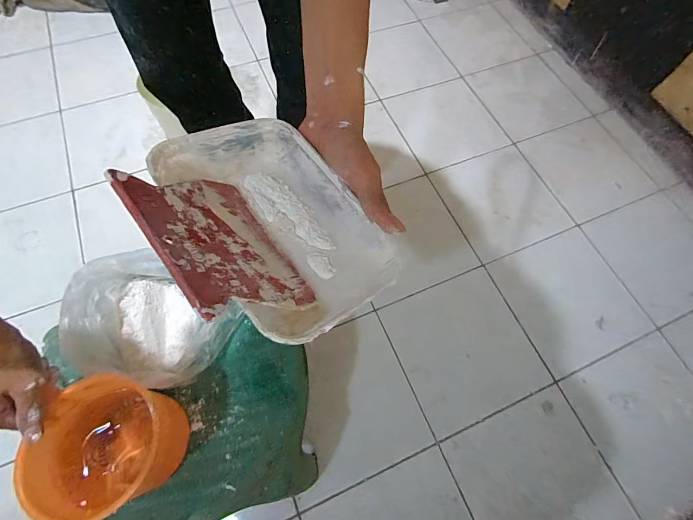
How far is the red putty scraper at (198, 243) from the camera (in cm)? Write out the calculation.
Edges: (107, 171), (314, 300)
Actual span ~ 15.7 cm
Span in the image = sqrt((314 - 107)**2 + (300 - 171)**2) = 244 px
Focal length ~ 340 px
Depth = focal length * actual span / span in the image = 340 * 15.7 / 244 = 21.9 cm
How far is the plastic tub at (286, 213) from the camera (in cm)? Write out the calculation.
Edges: (208, 129), (343, 322)
Actual span ~ 17.3 cm
Span in the image = sqrt((343 - 208)**2 + (322 - 129)**2) = 236 px
Depth = focal length * actual span / span in the image = 340 * 17.3 / 236 = 24.9 cm
